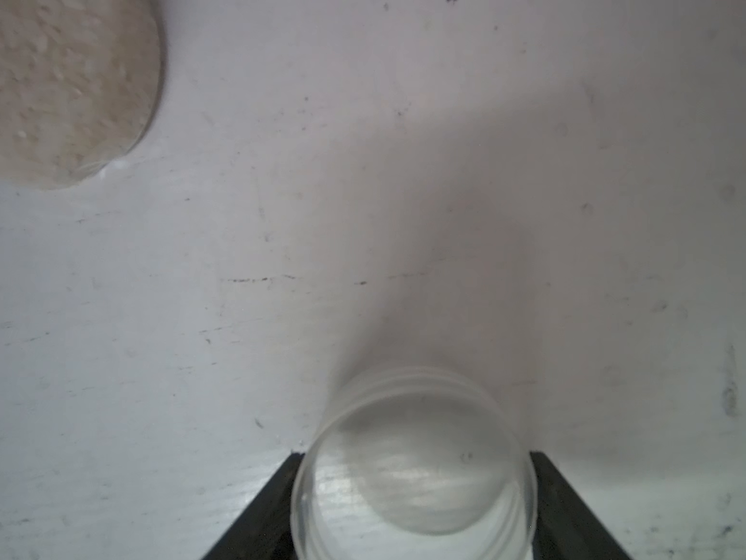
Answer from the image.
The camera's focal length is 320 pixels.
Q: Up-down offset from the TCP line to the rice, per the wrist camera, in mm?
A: 98 millimetres up.
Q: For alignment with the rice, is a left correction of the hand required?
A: Yes.
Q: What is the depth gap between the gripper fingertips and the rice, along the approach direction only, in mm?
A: About 33 millimetres.
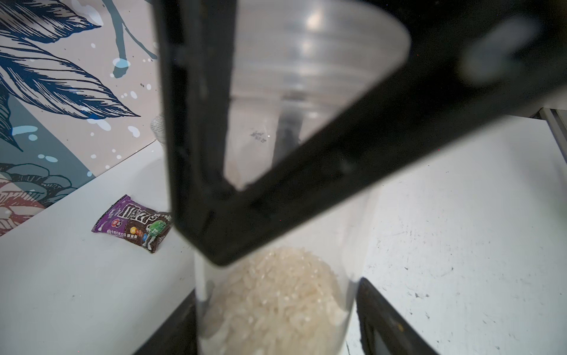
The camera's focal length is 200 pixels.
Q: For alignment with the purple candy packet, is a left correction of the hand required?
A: Yes.
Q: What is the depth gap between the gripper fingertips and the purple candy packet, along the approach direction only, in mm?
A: About 155 millimetres.
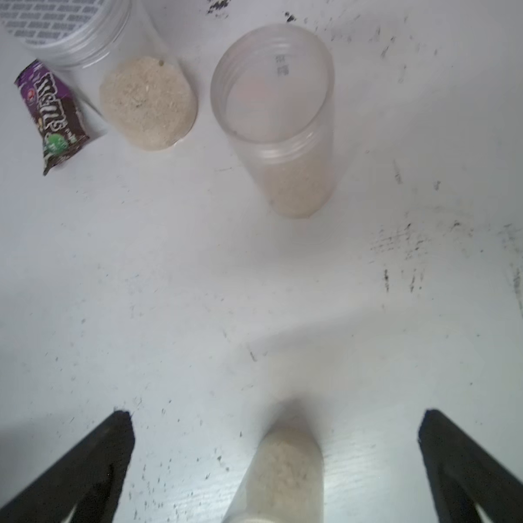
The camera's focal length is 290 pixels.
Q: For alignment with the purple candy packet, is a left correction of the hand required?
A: Yes.
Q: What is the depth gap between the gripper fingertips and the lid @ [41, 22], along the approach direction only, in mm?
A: About 158 millimetres.
